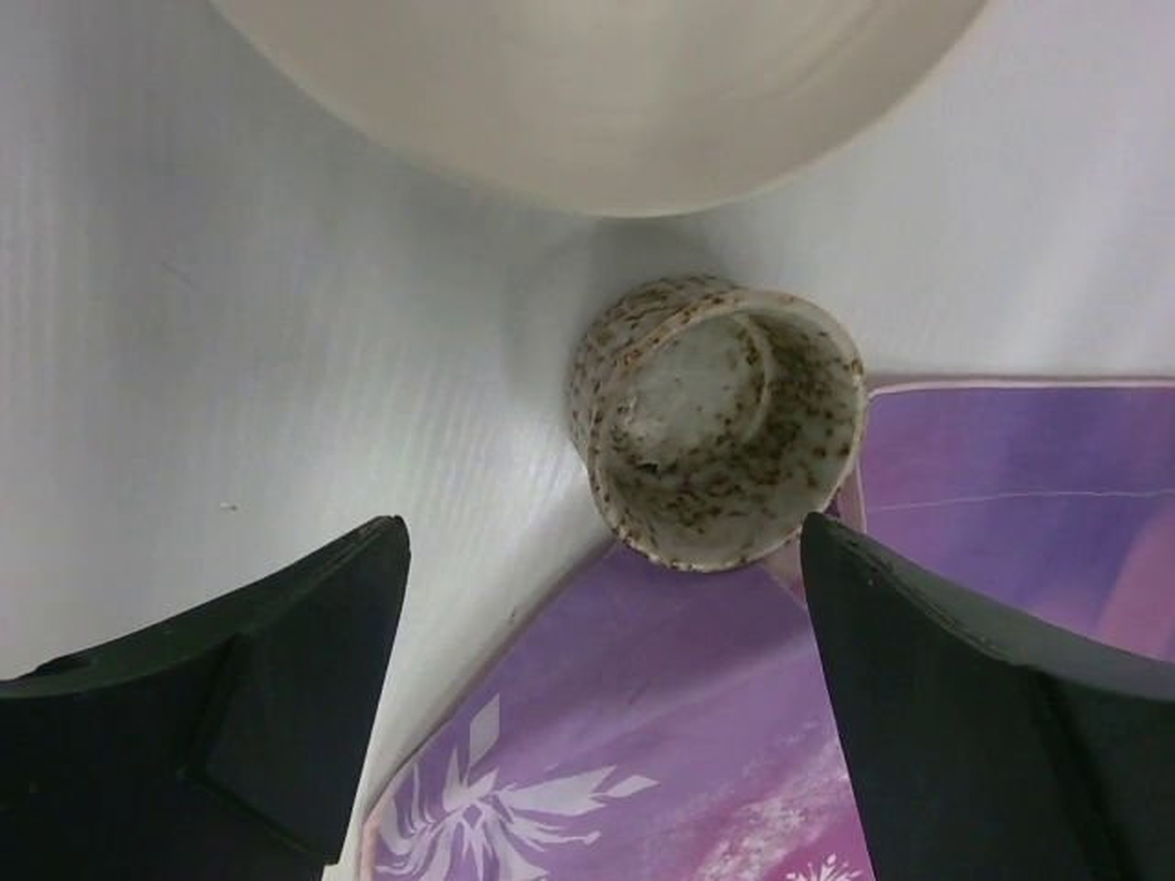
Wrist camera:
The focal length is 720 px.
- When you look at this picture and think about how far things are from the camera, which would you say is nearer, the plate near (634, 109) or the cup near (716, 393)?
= plate
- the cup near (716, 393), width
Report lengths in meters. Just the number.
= 0.076
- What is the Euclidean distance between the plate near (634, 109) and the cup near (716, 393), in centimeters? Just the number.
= 7.8
